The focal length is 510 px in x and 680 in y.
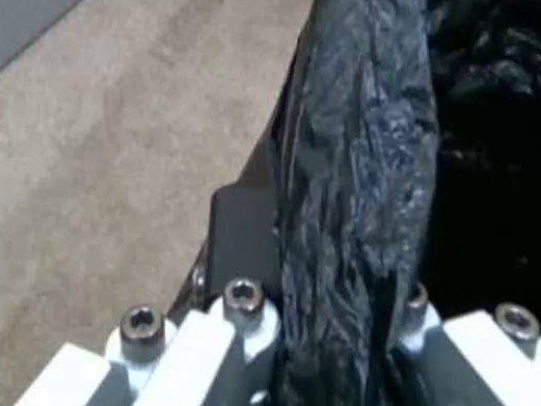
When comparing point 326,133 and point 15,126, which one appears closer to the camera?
point 326,133

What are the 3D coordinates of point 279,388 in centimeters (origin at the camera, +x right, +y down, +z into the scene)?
(0.2, 2.6, 9.6)

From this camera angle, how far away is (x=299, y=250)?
99 millimetres

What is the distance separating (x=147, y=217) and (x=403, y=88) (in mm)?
484

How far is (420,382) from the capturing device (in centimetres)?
9.5

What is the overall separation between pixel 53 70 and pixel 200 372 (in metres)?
0.65

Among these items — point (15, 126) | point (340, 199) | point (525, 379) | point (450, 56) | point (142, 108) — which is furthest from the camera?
point (142, 108)

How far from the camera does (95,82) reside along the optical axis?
0.66 metres

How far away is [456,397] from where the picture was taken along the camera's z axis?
86 mm

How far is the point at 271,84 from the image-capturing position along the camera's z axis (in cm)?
75.0

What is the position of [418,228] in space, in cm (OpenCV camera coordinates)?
(2.8, 0.4, 9.8)

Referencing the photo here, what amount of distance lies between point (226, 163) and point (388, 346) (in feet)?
1.81

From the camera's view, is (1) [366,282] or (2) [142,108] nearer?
(1) [366,282]

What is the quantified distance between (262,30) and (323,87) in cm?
74.1

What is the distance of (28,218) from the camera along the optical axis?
52.0 centimetres

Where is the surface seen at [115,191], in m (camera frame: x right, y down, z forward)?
(-0.176, -0.010, 0.568)

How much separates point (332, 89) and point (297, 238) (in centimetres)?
2.5

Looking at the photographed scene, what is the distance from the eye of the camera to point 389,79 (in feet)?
0.35

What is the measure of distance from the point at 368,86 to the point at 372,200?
0.061 feet

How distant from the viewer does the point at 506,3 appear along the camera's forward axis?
176 mm

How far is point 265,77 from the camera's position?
758 mm

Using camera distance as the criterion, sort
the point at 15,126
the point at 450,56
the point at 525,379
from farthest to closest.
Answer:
the point at 15,126, the point at 450,56, the point at 525,379

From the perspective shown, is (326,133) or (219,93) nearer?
(326,133)
